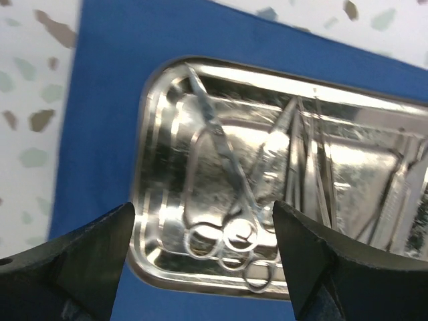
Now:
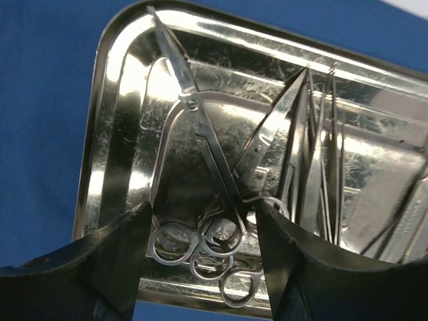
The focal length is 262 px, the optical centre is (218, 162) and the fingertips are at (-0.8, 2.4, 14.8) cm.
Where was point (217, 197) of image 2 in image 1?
[236, 201]
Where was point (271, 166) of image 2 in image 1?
[277, 172]
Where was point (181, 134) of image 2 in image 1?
[205, 152]
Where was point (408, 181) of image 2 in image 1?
[385, 176]
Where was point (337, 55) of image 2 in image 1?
[318, 85]
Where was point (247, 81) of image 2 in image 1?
[253, 108]
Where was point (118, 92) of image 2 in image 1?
[157, 124]
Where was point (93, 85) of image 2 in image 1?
[139, 120]
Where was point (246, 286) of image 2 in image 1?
[265, 274]
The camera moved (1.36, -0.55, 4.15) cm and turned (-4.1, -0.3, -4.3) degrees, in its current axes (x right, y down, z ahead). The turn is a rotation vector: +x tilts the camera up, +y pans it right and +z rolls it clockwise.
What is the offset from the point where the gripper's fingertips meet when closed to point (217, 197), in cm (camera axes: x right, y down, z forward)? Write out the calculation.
Match in image 1: (236, 201)
Lens distortion: small
With the camera's turn undone = (236, 201) rotated by (4.1, 0.3, 4.3) degrees = (235, 183)
Parallax in x = 235 - 217 = 18 px
Pixels from centre = 235 - 218 = 17 px
Depth = (focal length * move right - pixels from centre * move ahead) / parallax = (262 * 1.36 - 17 * 4.15) / 18 = (356.32 - 70.55) / 18 = 285.77 / 18 = 15.9 cm
Right of the camera = (x - centre x) * depth / focal length = (217 - 218) * 15.9 / 262 = -0.1 cm
Down from the camera = (y - centre y) * depth / focal length = (197 - 162) * 15.9 / 262 = 2.1 cm
Offset = (right, down, depth) - fingertips = (-0.1, 2.1, 15.9) - (-0.8, 2.4, 14.8) = (0.7, -0.3, 1.1) cm
Between the fingers? maybe
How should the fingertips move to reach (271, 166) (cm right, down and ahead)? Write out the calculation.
Match in image 1: (277, 172)
Lens distortion: small
With the camera's turn undone = (277, 172) rotated by (4.1, 0.3, 4.3) degrees = (278, 158)
Parallax in y = 158 - 166 = -8 px, too small to triangulate
Depth: about 15.2 cm
Right of the camera = (x - centre x) * depth / focal length = (271 - 218) * 15.2 / 262 = 3.1 cm
Down from the camera = (y - centre y) * depth / focal length = (166 - 162) * 15.2 / 262 = 0.2 cm
Offset = (right, down, depth) - fingertips = (3.1, 0.2, 15.2) - (-0.8, 2.4, 14.8) = (3.9, -2.2, 0.4) cm
Between the fingers? no
